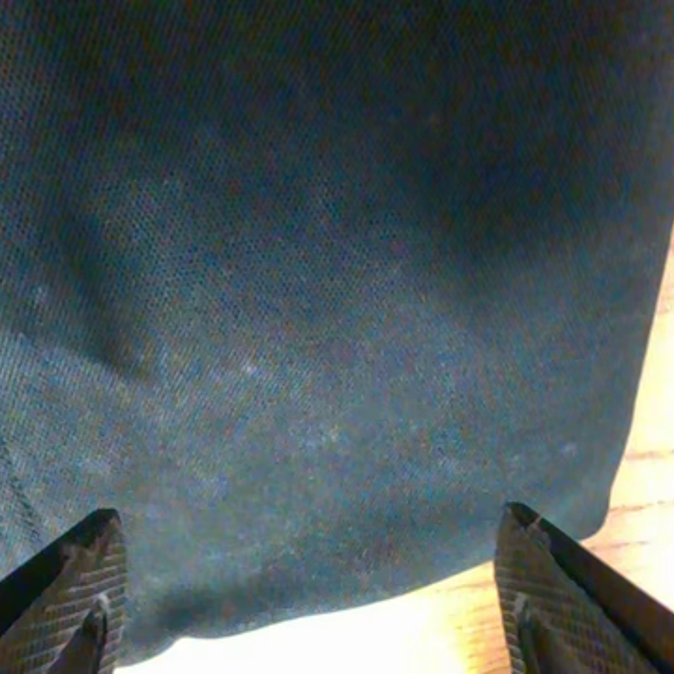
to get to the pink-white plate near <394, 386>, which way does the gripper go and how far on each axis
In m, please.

Not in view.

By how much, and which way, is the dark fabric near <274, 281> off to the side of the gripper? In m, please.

left by 0.007

